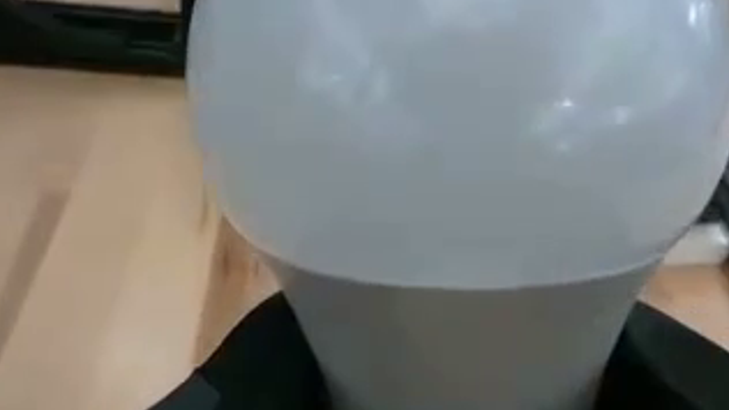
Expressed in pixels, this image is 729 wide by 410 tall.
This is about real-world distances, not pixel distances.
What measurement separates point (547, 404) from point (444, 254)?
2.5 cm

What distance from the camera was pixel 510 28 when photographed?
61mm

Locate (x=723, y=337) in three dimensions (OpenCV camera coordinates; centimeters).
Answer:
(20.8, 7.7, 42.7)

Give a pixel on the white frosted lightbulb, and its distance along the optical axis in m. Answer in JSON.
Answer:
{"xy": [464, 51], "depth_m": 0.061}

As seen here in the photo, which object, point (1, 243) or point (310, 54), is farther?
point (1, 243)

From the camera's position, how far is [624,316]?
77 millimetres

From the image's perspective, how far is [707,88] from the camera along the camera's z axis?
0.219ft

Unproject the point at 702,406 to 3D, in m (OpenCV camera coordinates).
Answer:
(0.031, 0.019, 0.068)

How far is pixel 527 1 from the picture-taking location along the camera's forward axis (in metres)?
0.061

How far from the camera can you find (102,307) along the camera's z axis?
1.320 ft

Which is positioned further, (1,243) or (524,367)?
(1,243)

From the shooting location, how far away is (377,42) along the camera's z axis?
6.2 centimetres

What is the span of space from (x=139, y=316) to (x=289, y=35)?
361mm

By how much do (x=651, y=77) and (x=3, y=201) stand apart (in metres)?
0.463

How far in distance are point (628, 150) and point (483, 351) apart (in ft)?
0.074

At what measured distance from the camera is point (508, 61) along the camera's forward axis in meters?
0.061

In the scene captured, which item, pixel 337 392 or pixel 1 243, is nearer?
pixel 337 392

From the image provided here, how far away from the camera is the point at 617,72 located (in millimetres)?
62
